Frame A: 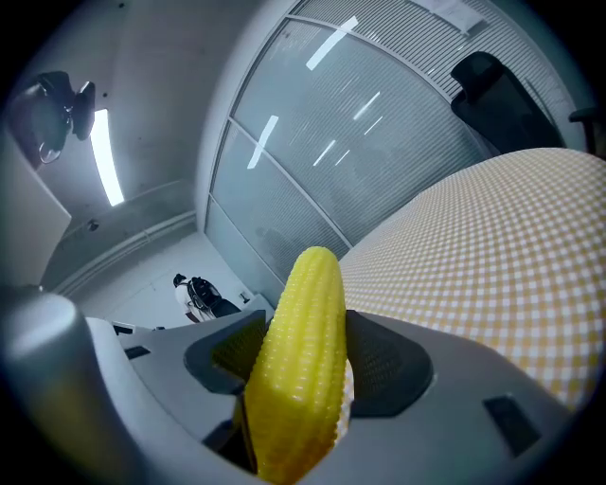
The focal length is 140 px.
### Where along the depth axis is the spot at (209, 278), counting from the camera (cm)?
222.8

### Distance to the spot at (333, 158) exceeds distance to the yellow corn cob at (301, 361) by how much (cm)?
78.1

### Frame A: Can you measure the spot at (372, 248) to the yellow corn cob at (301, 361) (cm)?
60.3

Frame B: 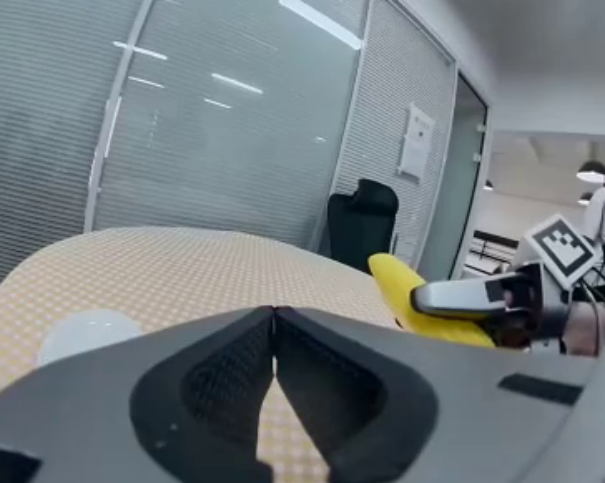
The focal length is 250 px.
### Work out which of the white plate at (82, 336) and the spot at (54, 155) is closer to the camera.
white plate at (82, 336)

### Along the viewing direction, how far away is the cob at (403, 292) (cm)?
23.1

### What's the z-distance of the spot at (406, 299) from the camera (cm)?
22.3

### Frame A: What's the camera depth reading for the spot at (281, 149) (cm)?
98.2

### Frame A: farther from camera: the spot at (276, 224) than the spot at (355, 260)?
yes

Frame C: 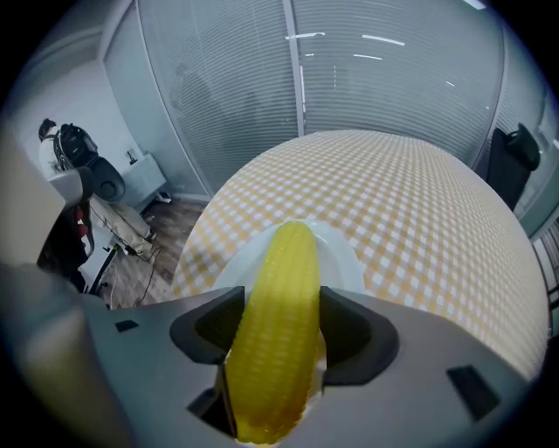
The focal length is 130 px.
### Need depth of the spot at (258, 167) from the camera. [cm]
29.2

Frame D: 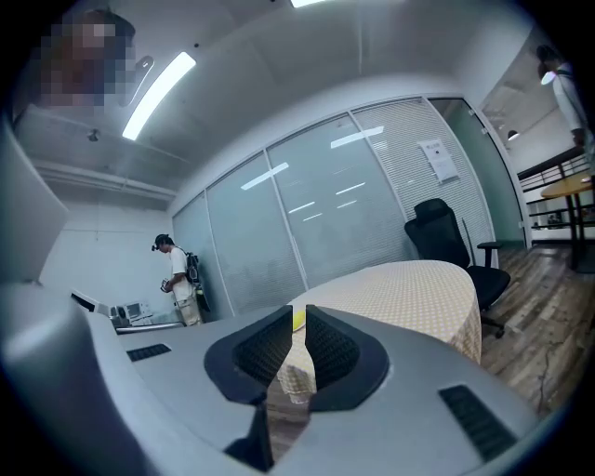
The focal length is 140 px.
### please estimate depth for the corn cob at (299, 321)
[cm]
56.4

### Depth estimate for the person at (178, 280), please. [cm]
136.4

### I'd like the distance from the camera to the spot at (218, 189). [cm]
171.0

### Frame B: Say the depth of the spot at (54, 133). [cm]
57.2

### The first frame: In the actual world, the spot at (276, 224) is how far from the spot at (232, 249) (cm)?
112.2

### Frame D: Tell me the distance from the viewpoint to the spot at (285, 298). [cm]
141.1

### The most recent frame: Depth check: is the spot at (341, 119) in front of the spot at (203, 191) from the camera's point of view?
yes

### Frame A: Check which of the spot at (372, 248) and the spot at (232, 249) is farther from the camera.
spot at (232, 249)

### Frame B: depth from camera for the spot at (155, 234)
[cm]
71.2

